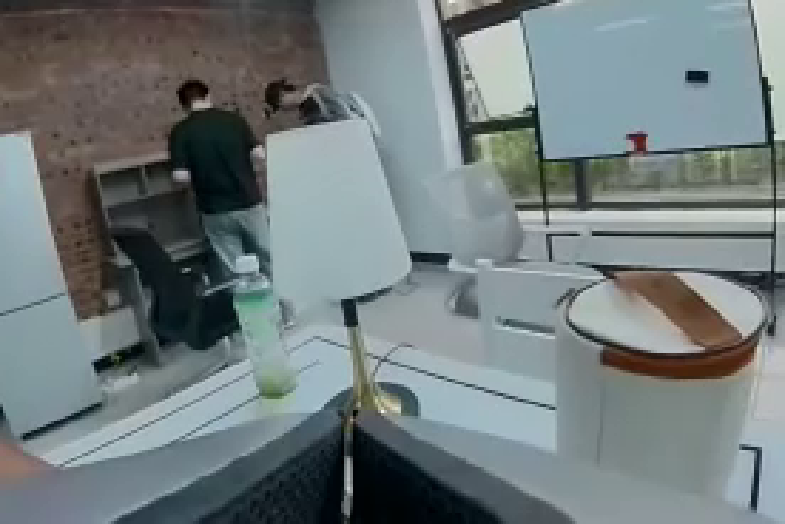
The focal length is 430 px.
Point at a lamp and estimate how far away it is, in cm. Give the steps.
Pixel: (334, 217)
Endpoints: (274, 272), (410, 263)
Span in pixels = √((410 − 274)² + (272 − 263)²) = 136 px
True span ≈ 14.4 cm
Distance from the camera = focal length × true span / span in pixels = 430 × 14.4 / 136 = 45.5 cm
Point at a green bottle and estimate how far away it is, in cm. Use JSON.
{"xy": [265, 328], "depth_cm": 61.1}
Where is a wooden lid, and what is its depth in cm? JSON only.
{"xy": [661, 348], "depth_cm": 20.8}
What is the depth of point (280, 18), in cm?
352.8
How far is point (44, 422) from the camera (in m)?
1.799
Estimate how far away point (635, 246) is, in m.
2.339
